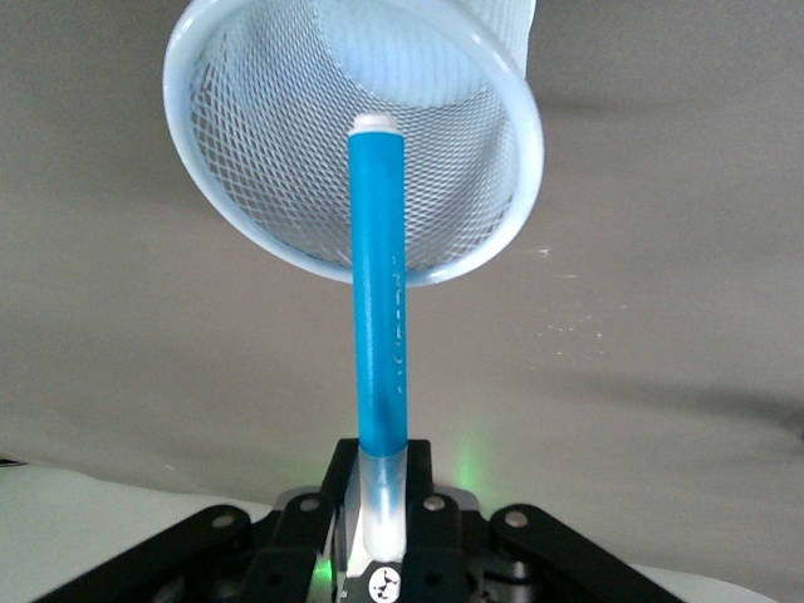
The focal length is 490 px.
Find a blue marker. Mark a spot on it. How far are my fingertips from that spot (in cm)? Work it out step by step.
Where the fingertips would meet: at (373, 480), depth ≈ 16.4 cm
Blue marker: at (374, 138), depth ≈ 12.5 cm
Forward = object depth - fingertip depth = 12.5 - 16.4 = -3.9 cm
Right of the fingertips ≈ 0.3 cm
Down from the fingertips ≈ -10.2 cm
Distance = sqrt(forward^2 + right^2 + down^2) = sqrt((-3.9)^2 + 0.3^2 + (-10.2)^2) = 10.9 cm
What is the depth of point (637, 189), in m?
0.227
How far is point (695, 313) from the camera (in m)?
0.286
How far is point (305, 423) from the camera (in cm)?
51.9
